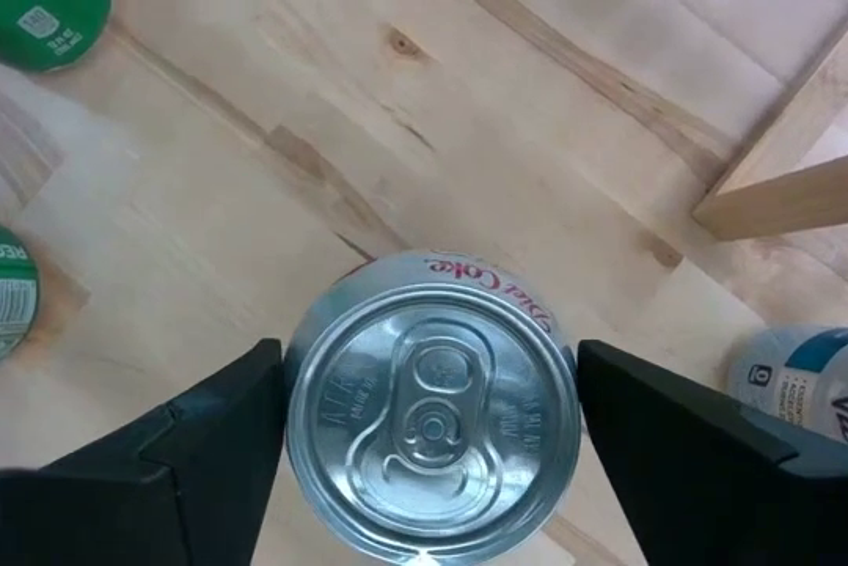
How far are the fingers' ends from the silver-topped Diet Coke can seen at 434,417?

1.5 cm

